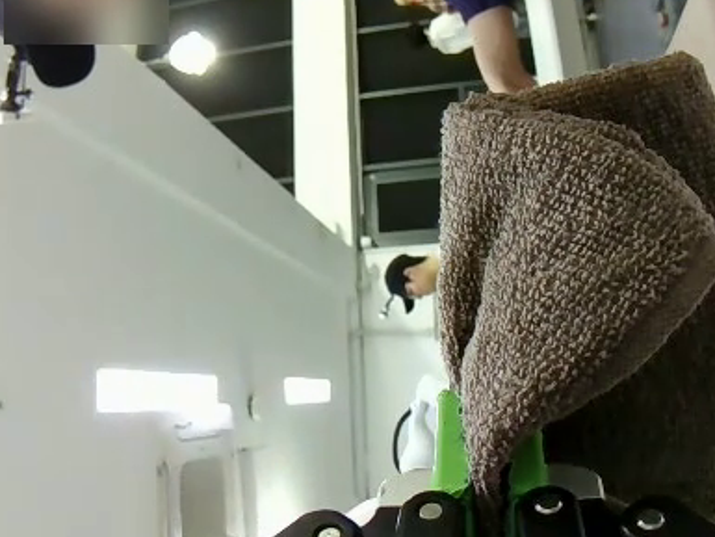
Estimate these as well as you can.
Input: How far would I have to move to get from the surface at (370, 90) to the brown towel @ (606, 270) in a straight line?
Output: 717cm
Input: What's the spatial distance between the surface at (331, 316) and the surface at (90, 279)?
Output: 330cm
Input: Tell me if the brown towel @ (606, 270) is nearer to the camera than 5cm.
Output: No
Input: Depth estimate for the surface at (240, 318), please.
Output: 387cm
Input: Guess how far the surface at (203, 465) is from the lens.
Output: 321cm
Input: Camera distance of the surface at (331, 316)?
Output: 567cm
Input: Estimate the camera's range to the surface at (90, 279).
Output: 250cm
